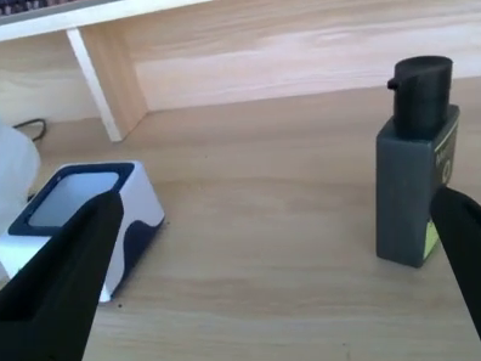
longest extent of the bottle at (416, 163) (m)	0.132
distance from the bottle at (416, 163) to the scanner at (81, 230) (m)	0.195
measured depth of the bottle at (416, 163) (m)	0.231
